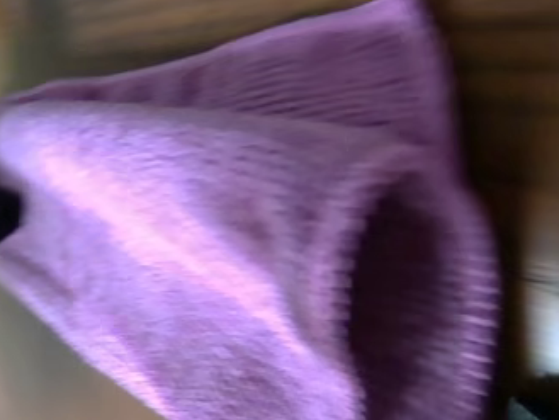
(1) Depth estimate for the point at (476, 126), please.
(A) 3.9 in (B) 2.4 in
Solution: (A)
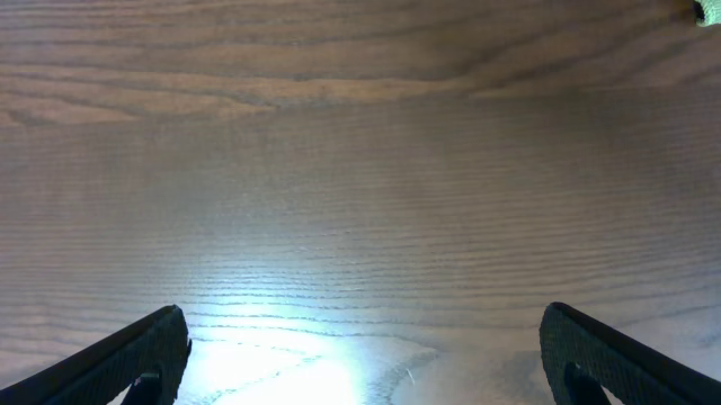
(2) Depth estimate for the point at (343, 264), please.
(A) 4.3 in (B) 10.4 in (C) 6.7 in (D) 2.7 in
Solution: (B)
